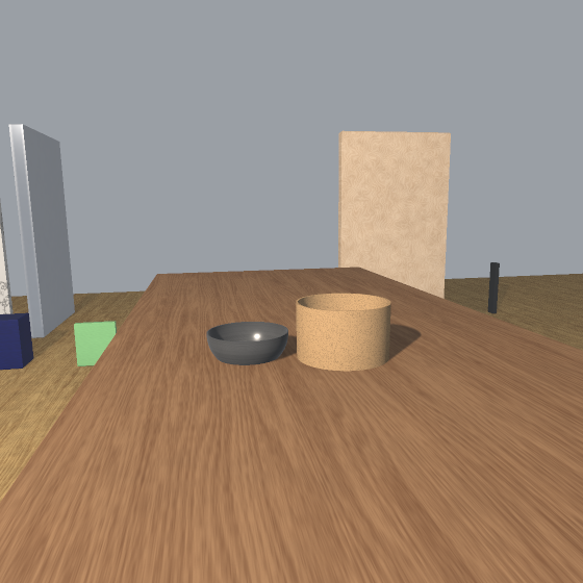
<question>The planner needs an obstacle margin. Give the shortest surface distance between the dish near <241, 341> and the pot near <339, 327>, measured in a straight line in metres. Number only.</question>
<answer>0.010</answer>
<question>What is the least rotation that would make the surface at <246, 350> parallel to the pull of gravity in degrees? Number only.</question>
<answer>10</answer>
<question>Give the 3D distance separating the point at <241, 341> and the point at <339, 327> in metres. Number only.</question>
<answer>0.113</answer>
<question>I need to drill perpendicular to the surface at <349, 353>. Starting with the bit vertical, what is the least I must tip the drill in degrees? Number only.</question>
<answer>89</answer>
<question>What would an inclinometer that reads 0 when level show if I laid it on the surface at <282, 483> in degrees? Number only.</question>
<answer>0</answer>
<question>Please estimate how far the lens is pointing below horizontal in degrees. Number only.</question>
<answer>10</answer>
